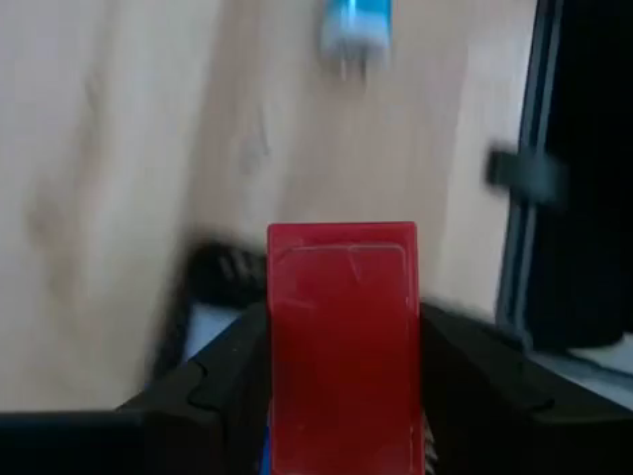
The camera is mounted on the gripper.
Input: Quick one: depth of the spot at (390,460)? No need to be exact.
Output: 9 cm
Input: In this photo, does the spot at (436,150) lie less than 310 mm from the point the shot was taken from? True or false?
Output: true
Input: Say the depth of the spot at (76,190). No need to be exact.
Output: 18 cm
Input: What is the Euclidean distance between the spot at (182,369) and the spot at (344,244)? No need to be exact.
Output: 4 cm
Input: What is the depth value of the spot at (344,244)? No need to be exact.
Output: 9 cm
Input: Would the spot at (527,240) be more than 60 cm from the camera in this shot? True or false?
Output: false
